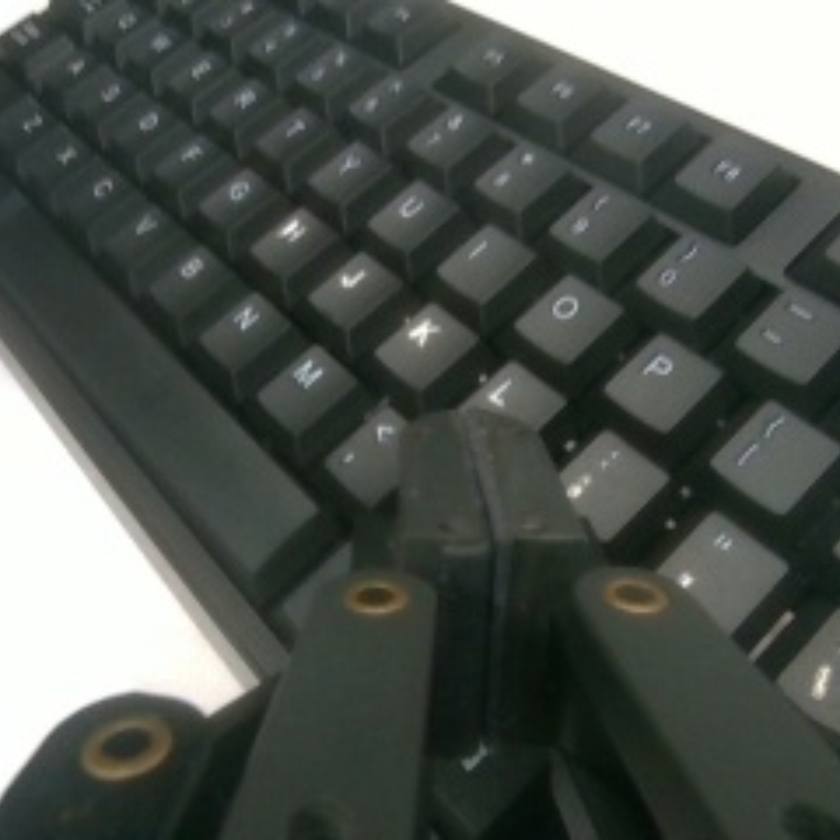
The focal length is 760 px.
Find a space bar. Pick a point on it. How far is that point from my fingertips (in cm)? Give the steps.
Where the fingertips would meet: pixel (454, 464), depth ≈ 11.2 cm
Space bar: pixel (250, 512), depth ≈ 12.1 cm
Forward = object depth - fingertip depth = 12.1 - 11.2 = 0.9 cm
Right of the fingertips ≈ -3.2 cm
Down from the fingertips ≈ 0.8 cm
Straight-line distance = sqrt(forward^2 + right^2 + down^2) = sqrt(0.9^2 + (-3.2)^2 + 0.8^2) = 3.4 cm
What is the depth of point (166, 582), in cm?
13.9
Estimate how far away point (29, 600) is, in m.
0.142
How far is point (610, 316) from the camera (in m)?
0.123
